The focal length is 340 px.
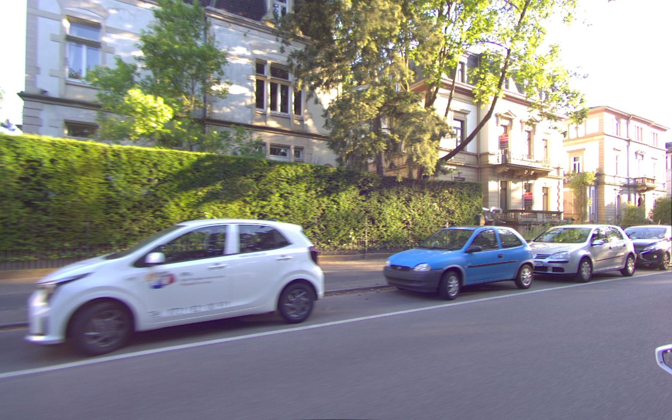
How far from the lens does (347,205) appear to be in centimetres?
1251

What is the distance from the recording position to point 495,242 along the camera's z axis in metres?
7.57

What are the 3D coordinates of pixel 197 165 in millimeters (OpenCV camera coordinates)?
(-4072, -1295, 9915)

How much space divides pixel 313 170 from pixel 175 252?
8131 mm

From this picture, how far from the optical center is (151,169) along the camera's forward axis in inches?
373

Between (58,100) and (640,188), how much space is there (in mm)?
51267

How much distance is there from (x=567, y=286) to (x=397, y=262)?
3548mm

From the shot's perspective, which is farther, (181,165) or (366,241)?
(366,241)

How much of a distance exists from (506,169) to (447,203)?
13.3 meters

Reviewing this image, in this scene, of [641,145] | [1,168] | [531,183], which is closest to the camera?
[1,168]

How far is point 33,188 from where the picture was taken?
821cm

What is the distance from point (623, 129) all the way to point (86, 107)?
47.3 metres

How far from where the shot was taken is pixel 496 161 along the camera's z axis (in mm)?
24193

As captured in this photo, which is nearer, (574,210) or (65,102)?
(65,102)

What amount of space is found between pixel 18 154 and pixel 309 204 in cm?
755

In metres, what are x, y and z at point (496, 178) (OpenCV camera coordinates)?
(11.43, -2.37, 24.91)

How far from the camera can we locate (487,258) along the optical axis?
7308 mm

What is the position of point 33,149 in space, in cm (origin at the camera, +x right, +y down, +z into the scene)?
(-724, -142, 818)

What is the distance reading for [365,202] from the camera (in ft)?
42.7

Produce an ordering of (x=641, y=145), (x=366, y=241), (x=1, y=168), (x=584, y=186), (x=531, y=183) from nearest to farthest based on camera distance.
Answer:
(x=1, y=168) < (x=366, y=241) < (x=531, y=183) < (x=584, y=186) < (x=641, y=145)

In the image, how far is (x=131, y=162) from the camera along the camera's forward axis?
920cm

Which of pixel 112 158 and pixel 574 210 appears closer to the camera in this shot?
pixel 112 158

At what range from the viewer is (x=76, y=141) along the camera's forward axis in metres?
8.54
